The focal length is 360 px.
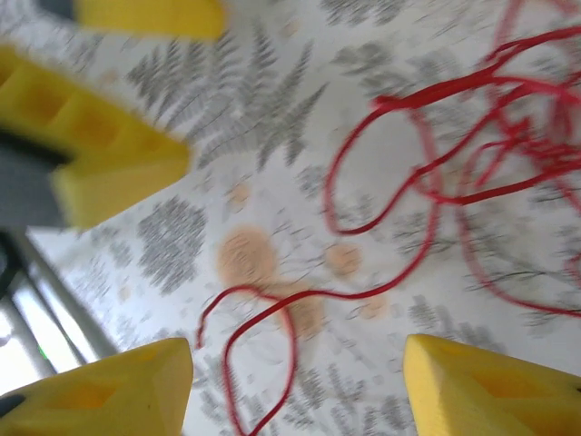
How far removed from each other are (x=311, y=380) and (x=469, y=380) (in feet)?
0.434

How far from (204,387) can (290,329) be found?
6.9cm

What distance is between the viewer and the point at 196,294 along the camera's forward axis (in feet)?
0.723

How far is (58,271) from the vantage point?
27.7 cm

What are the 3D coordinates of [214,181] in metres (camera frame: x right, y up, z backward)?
(-0.049, 0.023, -0.221)

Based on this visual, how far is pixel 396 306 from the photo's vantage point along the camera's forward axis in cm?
17.2

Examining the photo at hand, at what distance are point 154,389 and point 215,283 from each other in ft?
0.475

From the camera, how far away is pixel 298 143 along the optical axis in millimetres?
200

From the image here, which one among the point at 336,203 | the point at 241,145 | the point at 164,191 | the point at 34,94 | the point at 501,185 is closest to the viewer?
the point at 34,94

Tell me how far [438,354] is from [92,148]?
0.307ft

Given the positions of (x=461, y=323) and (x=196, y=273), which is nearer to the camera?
(x=461, y=323)

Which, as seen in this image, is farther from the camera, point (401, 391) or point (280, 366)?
point (280, 366)

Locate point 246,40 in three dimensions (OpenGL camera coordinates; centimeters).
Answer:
(-2.9, 11.0, -21.9)

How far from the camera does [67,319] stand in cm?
26.8

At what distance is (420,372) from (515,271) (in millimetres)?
97

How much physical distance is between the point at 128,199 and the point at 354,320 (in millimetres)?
125

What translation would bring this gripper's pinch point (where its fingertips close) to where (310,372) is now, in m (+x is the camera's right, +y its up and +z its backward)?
(0.008, -0.046, -0.094)

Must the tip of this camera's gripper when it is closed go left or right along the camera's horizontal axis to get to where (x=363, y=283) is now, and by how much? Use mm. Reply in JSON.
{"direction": "right", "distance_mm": 34}

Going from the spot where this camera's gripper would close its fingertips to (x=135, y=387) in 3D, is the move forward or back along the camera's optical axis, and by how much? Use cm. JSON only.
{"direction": "back", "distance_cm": 2.7}

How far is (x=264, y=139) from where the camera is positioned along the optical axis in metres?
0.208

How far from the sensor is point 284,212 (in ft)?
0.656

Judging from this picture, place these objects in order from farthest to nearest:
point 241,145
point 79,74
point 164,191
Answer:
point 79,74 → point 164,191 → point 241,145

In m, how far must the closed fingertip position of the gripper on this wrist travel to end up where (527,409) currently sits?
0.051

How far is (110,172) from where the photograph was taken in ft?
0.285

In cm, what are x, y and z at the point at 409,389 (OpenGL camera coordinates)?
(3.0, -4.4, -9.1)

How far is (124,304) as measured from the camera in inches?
9.64

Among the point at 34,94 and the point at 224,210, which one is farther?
the point at 224,210
